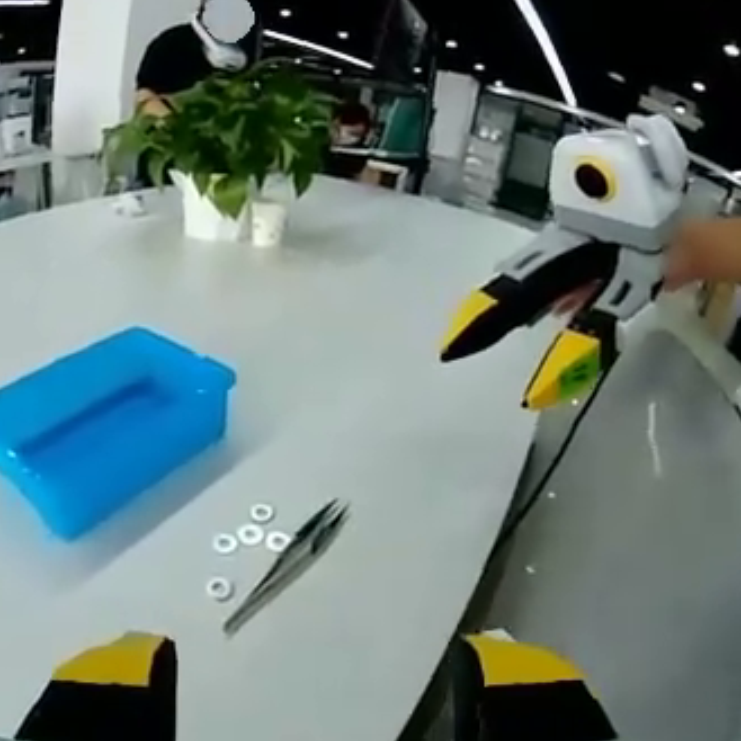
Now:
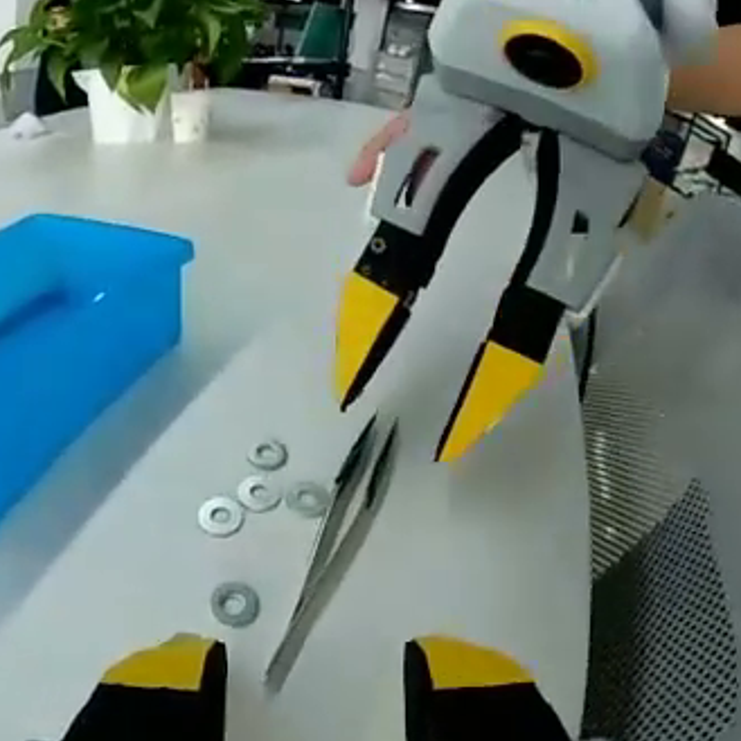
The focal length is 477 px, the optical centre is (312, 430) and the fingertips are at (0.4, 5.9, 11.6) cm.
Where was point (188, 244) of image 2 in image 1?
[232, 374]
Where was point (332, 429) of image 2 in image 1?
[306, 502]
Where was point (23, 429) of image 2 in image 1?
[119, 477]
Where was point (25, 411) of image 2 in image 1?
[122, 467]
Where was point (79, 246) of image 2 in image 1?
[163, 359]
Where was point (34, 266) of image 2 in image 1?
[131, 365]
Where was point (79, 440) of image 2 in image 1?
[153, 486]
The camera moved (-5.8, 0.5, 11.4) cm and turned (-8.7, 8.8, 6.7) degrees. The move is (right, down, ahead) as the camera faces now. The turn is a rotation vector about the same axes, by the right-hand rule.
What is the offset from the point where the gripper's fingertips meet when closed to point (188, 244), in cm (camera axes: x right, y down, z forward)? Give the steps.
Same point in image 1: (232, 374)
Lens distortion: too large to triangulate
Estimated depth ~ 20.0 cm
Right of the camera ~ -5.7 cm
Down from the camera ~ -8.4 cm
From the fingertips = (right, down, depth) - fingertips = (-5.7, -8.4, 20.0) - (0.4, 5.9, 11.6) = (-6.1, -14.3, 8.4) cm
If I closed now, would that point be between the fingertips? no
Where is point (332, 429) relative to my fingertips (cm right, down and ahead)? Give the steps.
Same point in image 1: (306, 502)
Lens distortion: small
Corrected for the turn = (306, 502) rotated by (8.7, -8.8, -6.7) degrees = (237, 434)
Shift in x = 237 - 332 = -95 px
Pixels from centre = 237 - 312 = -75 px
Depth = (focal length * move right - pixels from centre * move ahead) / shift = (477 * (-5.8) - (-75) * 11.4) / (-95) = (-2766.6 - (-855)) / (-95) = -1911.6 / (-95) = 20.1 cm
Right of the camera = (x - centre x) * depth / focal length = (332 - 312) * 20.1 / 477 = 0.8 cm
Down from the camera = (y - centre y) * depth / focal length = (429 - 430) * 20.1 / 477 = 0.0 cm
From the fingertips = (right, down, depth) - fingertips = (0.8, 0.0, 20.1) - (0.4, 5.9, 11.6) = (0.4, -5.9, 8.5) cm
If I closed now, would that point be between the fingertips? no
